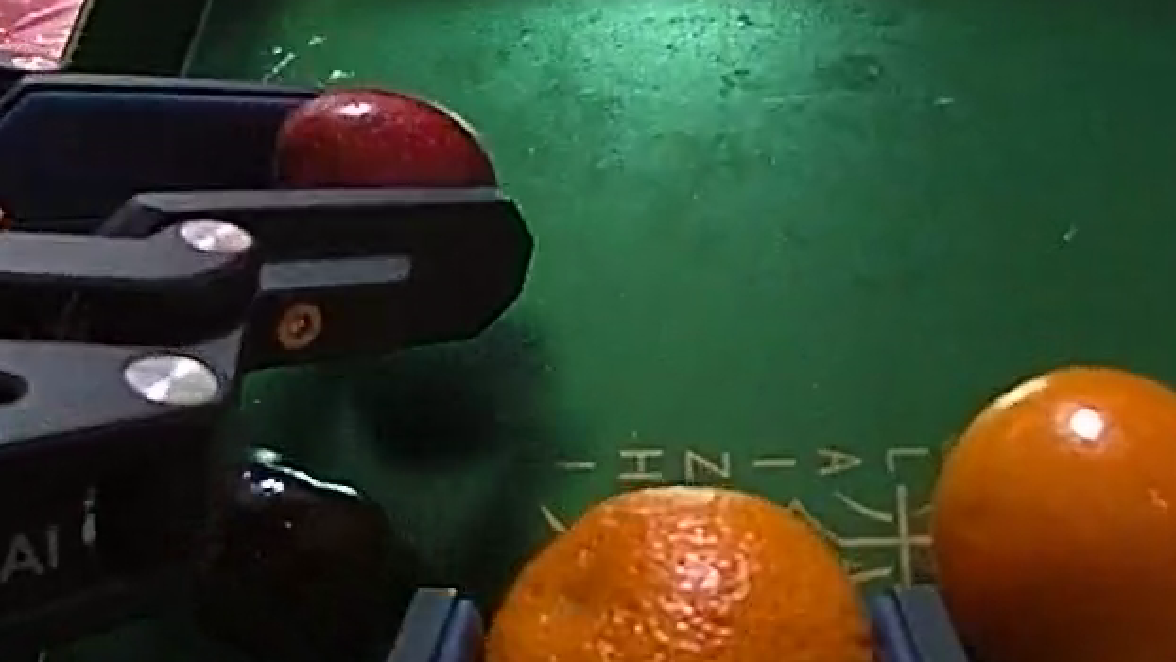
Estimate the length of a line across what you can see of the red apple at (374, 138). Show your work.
Physical size ≈ 2.6 cm
Opposite edges: (278, 138), (477, 138)
Size in pixels = 477 - 278 = 199 px
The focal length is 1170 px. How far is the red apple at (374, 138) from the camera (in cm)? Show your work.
Depth = focal length * physical size / size in pixels = 1170 * 2.6 / 199 = 15.3 cm
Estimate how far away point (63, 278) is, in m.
0.085
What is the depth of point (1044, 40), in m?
0.194
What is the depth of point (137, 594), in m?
0.076
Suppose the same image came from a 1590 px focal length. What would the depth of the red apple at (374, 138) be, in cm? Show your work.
Depth = focal length * physical size / size in pixels = 1590 * 2.6 / 199 = 20.8 cm
